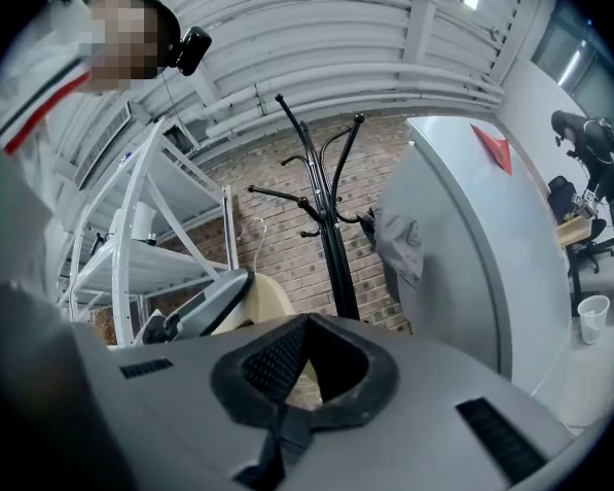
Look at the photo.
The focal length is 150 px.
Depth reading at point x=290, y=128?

120.3 cm

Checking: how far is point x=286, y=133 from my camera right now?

119.0 cm

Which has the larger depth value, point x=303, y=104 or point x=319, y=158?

point x=303, y=104

